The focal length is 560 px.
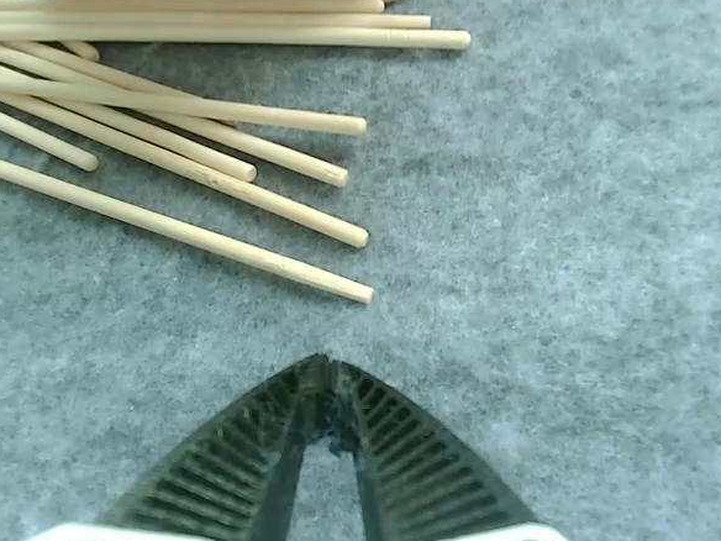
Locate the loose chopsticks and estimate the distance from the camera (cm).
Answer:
(164, 137), 17.9 cm

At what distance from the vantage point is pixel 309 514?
0.141m

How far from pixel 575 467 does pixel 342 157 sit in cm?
10.8

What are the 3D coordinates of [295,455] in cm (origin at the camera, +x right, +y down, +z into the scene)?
(-1.2, 3.5, 10.6)

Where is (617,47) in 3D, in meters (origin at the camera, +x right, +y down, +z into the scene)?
(0.079, -0.069, 0.171)

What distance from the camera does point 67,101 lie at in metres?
0.187

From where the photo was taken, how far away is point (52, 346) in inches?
6.51

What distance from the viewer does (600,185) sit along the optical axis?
0.520 ft

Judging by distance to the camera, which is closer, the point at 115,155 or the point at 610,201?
the point at 610,201

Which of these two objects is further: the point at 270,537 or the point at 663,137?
the point at 663,137

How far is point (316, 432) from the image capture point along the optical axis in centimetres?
11.9

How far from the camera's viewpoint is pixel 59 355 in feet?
0.538

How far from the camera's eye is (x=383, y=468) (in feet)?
0.313

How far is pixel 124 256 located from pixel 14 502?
73mm

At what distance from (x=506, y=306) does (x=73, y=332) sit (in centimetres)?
12.5

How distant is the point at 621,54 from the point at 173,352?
16.1cm

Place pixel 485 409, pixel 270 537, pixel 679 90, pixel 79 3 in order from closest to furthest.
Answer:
1. pixel 270 537
2. pixel 485 409
3. pixel 679 90
4. pixel 79 3

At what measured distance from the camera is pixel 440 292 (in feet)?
0.508
